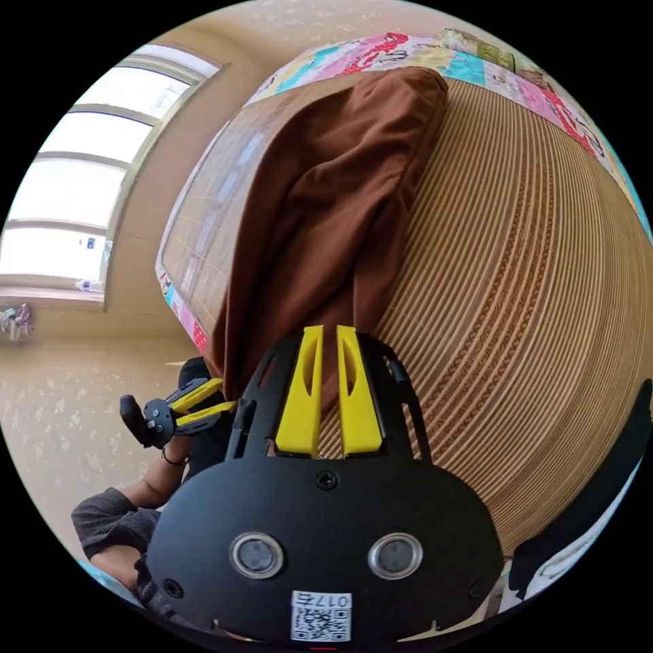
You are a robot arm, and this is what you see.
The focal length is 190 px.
Comparing the spot at (164, 356) and the spot at (211, 248), the more distant object is the spot at (164, 356).
The camera is separated from the spot at (213, 188) by 44.7 centimeters.
The spot at (473, 228) appears at a camera distance of 15.9 centimeters.
The distance from the camera to the spot at (427, 178) is 17.7 centimeters.
